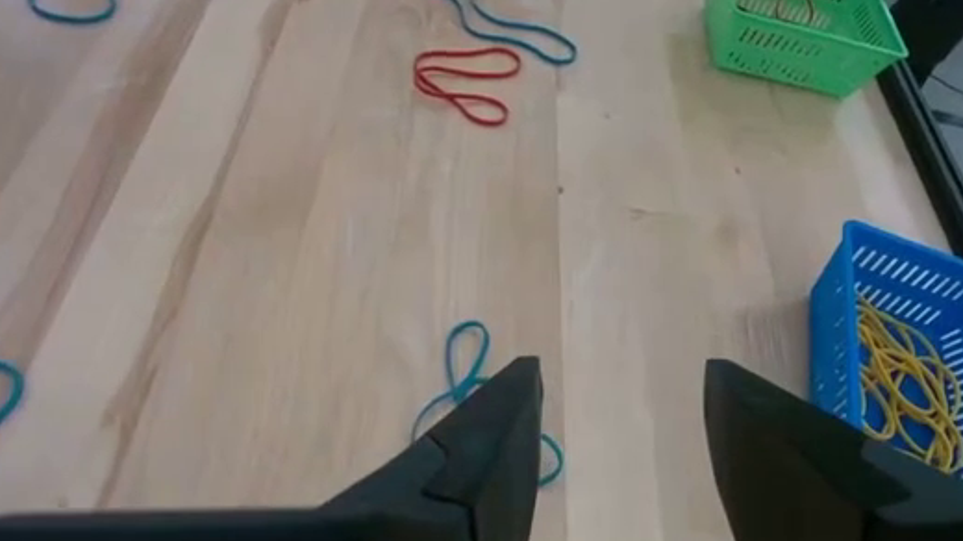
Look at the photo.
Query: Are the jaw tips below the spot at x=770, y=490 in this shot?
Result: no
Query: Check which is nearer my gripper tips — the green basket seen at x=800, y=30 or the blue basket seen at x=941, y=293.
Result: the blue basket
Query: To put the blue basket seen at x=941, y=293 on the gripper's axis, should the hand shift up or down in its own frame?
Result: down
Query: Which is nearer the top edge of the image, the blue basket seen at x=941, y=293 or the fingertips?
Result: the blue basket seen at x=941, y=293
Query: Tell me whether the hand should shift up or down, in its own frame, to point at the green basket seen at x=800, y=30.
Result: up
